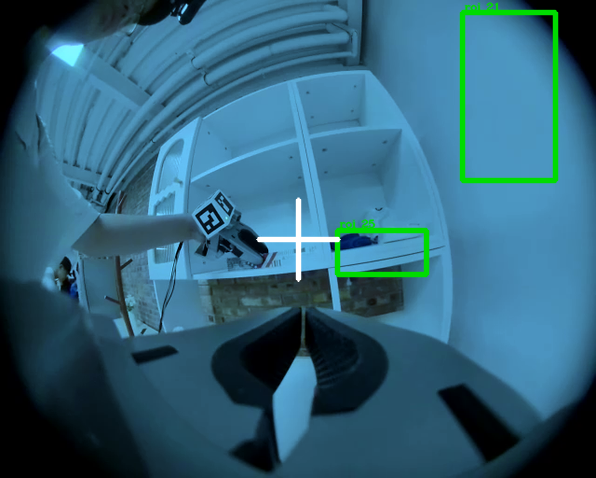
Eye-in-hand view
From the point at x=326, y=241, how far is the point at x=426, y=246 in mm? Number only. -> 237
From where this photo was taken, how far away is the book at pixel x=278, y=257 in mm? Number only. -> 353
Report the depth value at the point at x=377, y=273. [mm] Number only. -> 555
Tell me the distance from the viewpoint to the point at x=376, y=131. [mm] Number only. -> 298
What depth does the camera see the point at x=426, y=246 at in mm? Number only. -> 258
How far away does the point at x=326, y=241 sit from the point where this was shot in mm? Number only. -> 296
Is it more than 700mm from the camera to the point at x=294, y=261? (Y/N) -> N
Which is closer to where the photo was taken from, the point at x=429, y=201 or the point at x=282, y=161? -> point at x=429, y=201
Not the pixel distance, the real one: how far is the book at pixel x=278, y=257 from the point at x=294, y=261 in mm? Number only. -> 44
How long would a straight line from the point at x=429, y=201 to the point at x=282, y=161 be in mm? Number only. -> 421
